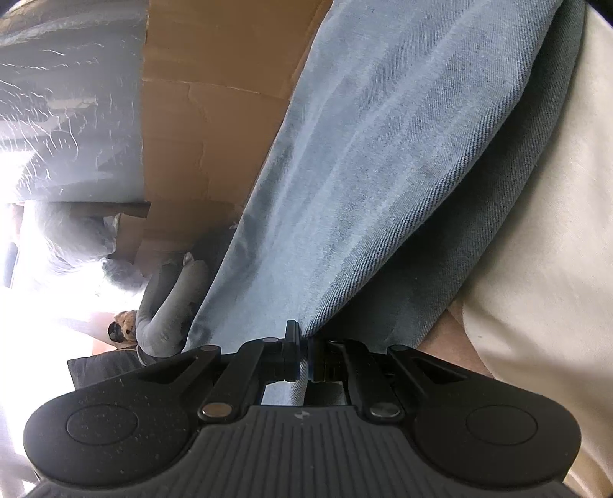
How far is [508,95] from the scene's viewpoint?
2.43 inches

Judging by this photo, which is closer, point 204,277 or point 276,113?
point 276,113

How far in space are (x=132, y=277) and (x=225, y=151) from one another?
47.3 cm

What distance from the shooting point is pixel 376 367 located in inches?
3.17

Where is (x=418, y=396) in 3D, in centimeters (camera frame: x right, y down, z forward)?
(3.0, 3.5, 6.3)

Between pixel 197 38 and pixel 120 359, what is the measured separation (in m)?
0.762

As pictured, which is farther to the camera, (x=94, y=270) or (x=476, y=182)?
(x=94, y=270)

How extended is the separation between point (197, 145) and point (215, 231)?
0.844ft

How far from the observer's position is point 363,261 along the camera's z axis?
10.4cm

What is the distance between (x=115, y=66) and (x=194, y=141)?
19.7cm

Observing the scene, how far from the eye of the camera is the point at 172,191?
52.9 centimetres

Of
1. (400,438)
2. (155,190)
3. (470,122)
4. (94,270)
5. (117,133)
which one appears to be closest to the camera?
(400,438)

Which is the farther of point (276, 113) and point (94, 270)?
point (94, 270)

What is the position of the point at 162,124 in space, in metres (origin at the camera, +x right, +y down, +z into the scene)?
(-0.225, -0.218, 0.376)

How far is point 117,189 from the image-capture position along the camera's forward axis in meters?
0.505

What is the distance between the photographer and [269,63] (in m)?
0.306

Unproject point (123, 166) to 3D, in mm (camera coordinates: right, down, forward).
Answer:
(-353, -187, 455)

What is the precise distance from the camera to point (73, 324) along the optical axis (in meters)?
0.675

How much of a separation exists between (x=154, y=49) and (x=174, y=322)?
49.5cm

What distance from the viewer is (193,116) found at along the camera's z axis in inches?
14.69

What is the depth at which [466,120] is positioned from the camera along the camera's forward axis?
76 mm

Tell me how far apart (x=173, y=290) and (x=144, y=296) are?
0.189 m

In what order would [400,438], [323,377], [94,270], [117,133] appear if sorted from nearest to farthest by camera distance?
[400,438] < [323,377] < [117,133] < [94,270]
